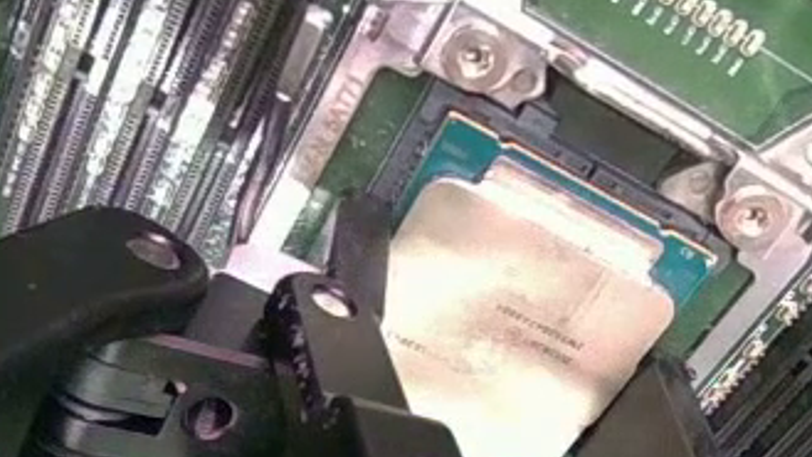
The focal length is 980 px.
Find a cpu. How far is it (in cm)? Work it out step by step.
Pixel: (522, 300)
Opposite edges: (390, 246), (632, 375)
Span in the image = √((632 - 390)² + (375 - 246)²) = 274 px
True span ≈ 4.3 cm
Depth = focal length × true span / span in the image = 980 × 4.3 / 274 = 15.4 cm
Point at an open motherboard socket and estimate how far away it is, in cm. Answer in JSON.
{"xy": [467, 30], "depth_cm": 12.7}
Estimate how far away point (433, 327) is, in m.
0.146
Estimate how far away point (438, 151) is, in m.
0.134
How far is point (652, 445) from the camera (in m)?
0.139
